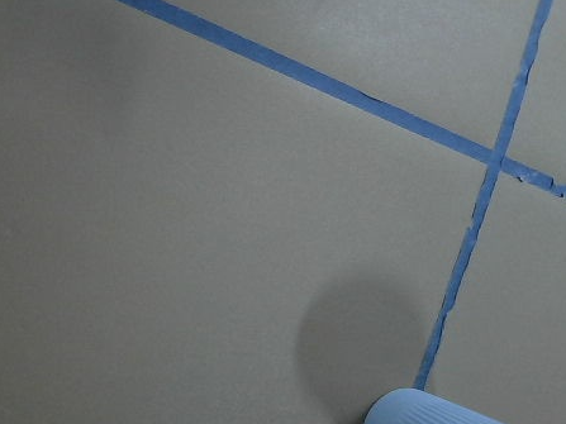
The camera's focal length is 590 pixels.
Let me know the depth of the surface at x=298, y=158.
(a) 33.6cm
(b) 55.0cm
(a) 33.6cm
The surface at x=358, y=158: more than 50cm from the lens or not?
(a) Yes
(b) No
(b) No
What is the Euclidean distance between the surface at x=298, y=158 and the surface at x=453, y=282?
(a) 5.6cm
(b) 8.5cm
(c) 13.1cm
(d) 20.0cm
(c) 13.1cm
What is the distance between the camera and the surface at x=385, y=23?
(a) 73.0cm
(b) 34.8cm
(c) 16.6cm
(b) 34.8cm
